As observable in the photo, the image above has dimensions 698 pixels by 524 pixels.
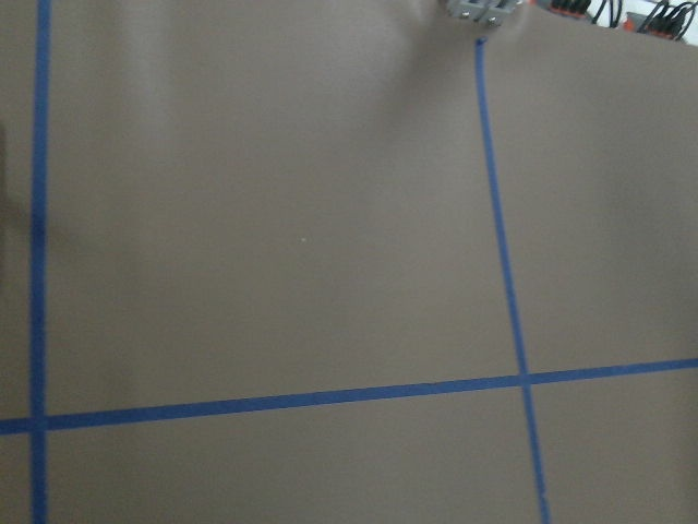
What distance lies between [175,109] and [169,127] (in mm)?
16

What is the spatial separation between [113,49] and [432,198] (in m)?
0.299

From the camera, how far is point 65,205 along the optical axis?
379 millimetres

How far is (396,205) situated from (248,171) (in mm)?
136

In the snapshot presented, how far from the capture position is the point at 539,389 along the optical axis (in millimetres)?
478

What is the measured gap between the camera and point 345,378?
42.1 centimetres

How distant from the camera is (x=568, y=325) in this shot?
1.642 ft

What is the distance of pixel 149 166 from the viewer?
402 mm

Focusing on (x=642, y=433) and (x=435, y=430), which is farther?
(x=642, y=433)

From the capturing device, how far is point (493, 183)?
50.3 cm

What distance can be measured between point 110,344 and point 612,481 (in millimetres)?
467

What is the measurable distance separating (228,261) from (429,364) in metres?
0.195

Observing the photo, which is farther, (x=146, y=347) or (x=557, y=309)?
(x=557, y=309)

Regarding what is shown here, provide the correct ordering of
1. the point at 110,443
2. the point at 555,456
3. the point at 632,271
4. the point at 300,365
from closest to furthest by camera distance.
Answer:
the point at 110,443 → the point at 300,365 → the point at 555,456 → the point at 632,271

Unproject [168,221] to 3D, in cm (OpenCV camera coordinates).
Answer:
(-14.2, -3.4, 40.0)

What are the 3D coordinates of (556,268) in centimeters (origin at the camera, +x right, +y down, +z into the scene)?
(20.9, 0.4, 50.8)

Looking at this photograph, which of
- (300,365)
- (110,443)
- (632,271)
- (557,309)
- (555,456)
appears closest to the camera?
(110,443)

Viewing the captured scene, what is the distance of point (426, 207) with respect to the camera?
474 millimetres

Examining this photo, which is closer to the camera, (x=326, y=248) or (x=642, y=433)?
(x=326, y=248)

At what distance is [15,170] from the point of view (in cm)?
37.2

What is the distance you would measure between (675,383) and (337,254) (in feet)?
1.271

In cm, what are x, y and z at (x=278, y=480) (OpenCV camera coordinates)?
(-5.4, 16.7, 39.1)

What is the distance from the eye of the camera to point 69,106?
1.285 ft
